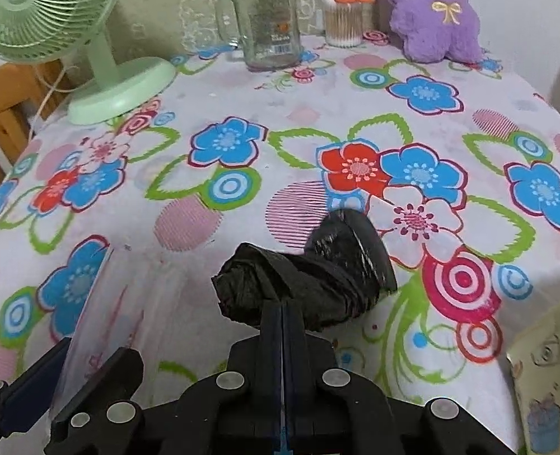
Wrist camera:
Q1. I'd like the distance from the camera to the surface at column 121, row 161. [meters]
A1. 0.318 m.

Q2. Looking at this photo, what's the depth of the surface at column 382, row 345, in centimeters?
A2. 17.1 cm.

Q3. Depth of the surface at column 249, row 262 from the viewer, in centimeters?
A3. 13.8 cm.

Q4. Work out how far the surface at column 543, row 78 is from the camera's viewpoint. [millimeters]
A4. 534 mm.

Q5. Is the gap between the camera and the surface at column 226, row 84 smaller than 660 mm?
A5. Yes.

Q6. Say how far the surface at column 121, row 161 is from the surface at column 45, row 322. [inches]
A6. 7.1 in.

